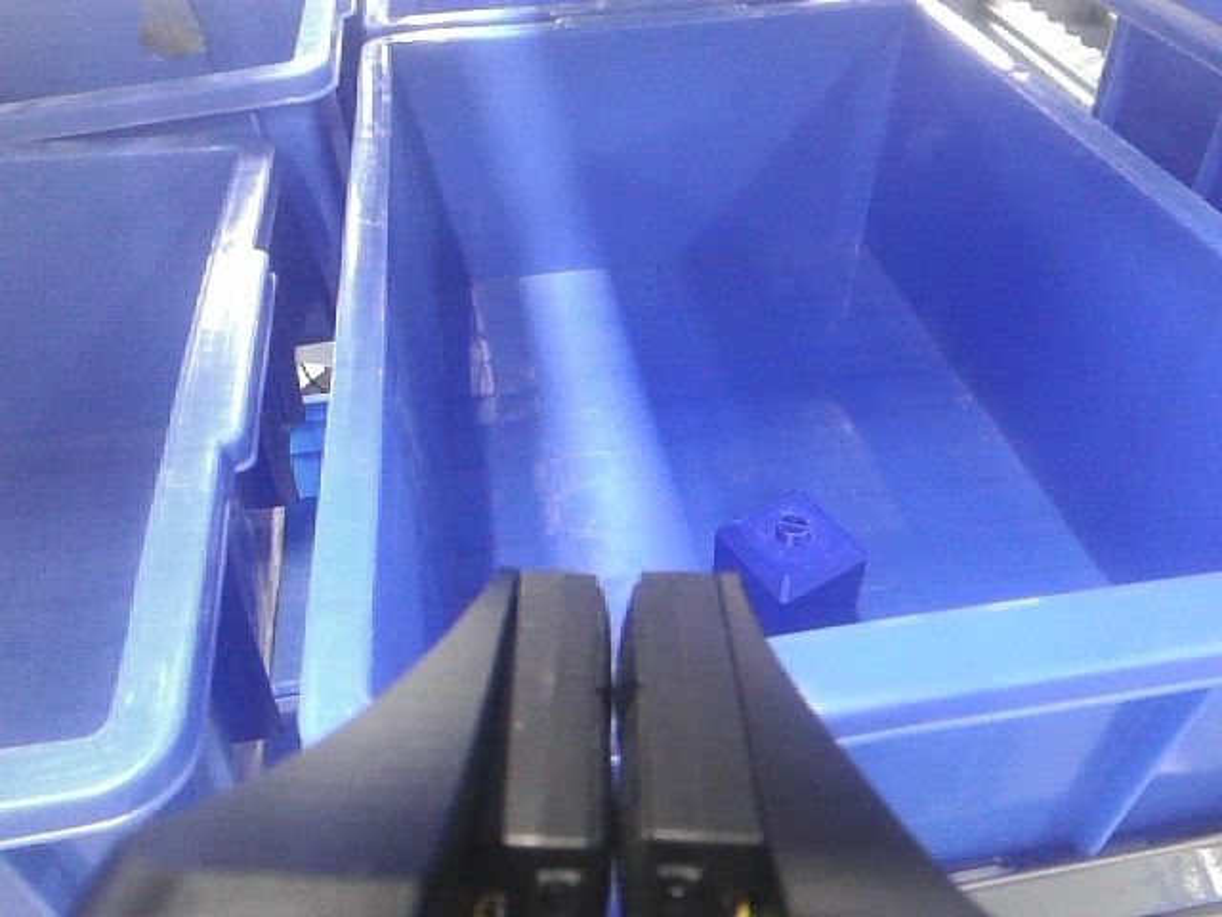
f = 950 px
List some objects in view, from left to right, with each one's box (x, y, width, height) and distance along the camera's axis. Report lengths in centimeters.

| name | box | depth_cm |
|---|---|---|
| blue plastic bin | [0, 139, 277, 768] | 50.3 |
| blue plastic bin | [0, 0, 355, 340] | 74.4 |
| blue plastic bin | [302, 0, 920, 865] | 65.8 |
| blue cube | [714, 491, 153, 145] | 37.2 |
| blue plastic bin | [1094, 0, 128, 206] | 57.3 |

